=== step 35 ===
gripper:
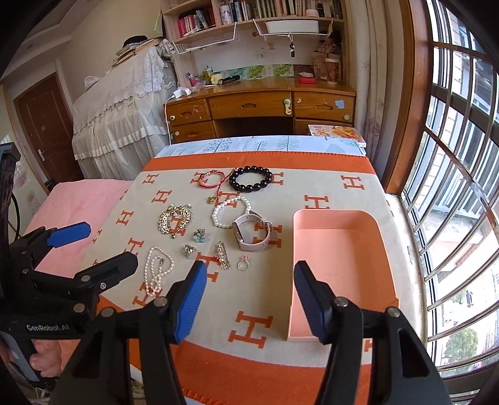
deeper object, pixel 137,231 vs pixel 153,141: Pixel 153,141.
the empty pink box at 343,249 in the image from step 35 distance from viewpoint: 10.5 inches.
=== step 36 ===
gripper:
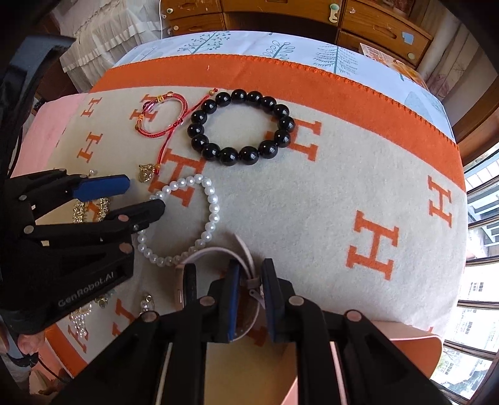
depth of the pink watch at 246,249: 5.2 inches.
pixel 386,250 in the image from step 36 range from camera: 4.9 inches.
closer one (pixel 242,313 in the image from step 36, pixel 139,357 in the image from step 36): Pixel 139,357 in the image from step 36.
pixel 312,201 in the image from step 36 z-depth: 5.4 inches.
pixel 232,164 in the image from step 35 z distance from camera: 18.5 inches.
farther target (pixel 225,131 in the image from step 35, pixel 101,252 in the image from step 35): Pixel 225,131 in the image from step 35.
